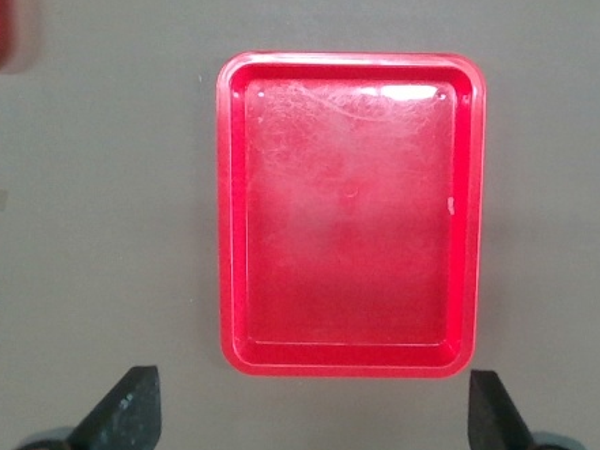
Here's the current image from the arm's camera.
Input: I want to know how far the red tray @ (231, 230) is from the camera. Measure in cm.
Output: About 54.7 cm
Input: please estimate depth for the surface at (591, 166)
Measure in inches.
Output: About 20.5 in
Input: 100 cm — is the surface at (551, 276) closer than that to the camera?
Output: Yes
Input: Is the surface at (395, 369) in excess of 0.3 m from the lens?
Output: Yes
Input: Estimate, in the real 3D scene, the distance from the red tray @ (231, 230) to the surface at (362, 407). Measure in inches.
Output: About 9.7 in
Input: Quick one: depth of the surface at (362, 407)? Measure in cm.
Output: About 59.7 cm
